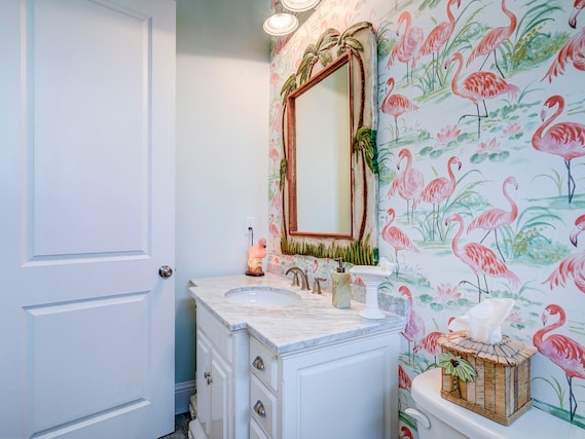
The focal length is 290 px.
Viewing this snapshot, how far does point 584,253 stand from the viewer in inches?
26.9

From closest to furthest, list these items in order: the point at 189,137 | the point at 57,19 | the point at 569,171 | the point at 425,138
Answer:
the point at 569,171 < the point at 425,138 < the point at 57,19 < the point at 189,137

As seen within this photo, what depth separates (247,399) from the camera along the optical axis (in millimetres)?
1008

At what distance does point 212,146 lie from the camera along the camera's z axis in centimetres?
180

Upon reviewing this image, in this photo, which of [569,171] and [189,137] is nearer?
[569,171]

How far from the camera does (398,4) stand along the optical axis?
1.10 m

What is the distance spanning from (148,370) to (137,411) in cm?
19

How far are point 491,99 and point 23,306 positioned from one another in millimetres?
1810

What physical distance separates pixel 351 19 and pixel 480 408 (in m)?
1.47

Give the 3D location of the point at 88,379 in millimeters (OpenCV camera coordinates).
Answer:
(-914, 719, 1276)

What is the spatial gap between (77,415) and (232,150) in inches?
61.0

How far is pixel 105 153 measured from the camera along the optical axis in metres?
1.31

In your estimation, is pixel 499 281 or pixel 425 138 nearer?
pixel 499 281

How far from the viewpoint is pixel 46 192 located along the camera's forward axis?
3.90ft

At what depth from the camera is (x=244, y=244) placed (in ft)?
6.23

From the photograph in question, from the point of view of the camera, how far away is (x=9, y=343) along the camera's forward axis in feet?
3.68

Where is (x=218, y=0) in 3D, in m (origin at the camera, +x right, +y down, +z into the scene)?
(-0.46, -1.36, 1.80)

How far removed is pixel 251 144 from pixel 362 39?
0.93m

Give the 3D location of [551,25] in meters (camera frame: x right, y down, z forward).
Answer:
(0.61, -0.46, 0.73)

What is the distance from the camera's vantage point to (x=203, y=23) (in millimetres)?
1767

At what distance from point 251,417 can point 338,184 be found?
0.99 meters

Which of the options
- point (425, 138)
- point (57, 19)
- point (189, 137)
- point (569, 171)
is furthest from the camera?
point (189, 137)

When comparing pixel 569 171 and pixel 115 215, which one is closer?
pixel 569 171
